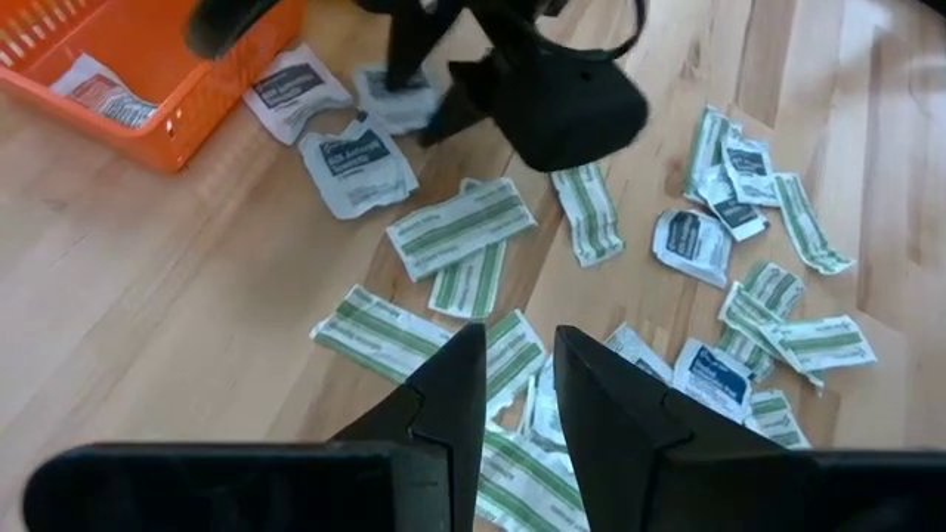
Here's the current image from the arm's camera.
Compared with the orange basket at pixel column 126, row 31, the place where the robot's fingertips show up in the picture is lower.
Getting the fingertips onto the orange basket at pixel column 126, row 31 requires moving 19.9 centimetres left, 8.9 centimetres up and 18.7 centimetres forward.
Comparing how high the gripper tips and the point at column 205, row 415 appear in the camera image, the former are higher.
